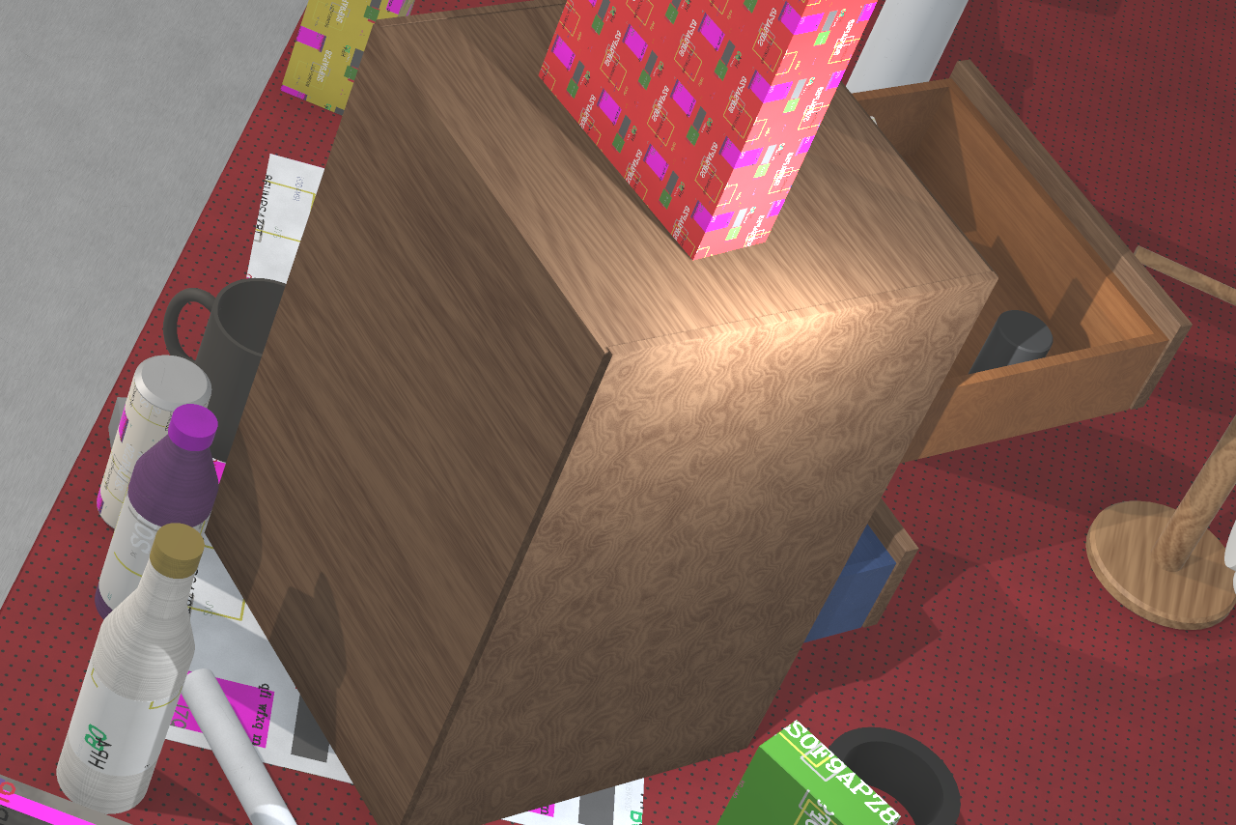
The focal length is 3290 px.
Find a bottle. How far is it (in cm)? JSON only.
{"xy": [133, 681], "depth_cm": 202.2}
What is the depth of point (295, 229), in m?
2.56
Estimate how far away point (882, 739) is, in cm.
230.6
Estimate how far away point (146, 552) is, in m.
2.17
